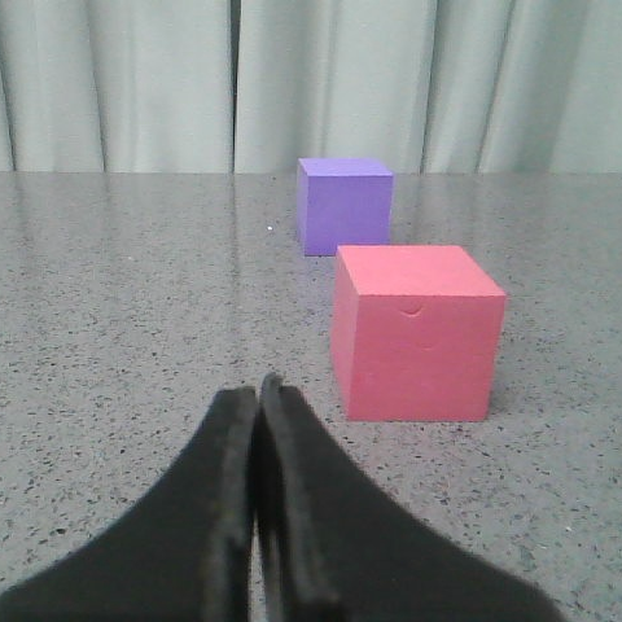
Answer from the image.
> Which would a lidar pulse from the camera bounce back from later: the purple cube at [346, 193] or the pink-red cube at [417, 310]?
the purple cube
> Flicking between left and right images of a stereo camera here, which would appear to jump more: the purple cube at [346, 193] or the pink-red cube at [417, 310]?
the pink-red cube
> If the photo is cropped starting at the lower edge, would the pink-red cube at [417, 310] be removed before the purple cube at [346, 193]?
yes
